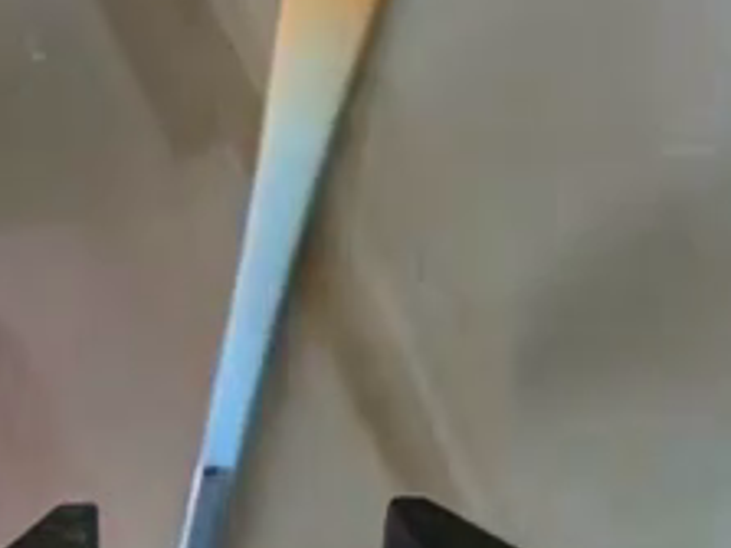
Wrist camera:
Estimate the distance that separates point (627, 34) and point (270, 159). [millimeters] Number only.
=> 36
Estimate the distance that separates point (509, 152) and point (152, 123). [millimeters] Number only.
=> 37
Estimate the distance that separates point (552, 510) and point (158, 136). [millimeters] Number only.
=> 60
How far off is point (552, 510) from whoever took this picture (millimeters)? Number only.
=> 123
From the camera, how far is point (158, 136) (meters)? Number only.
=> 0.115
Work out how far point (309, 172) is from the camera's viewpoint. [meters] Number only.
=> 0.113
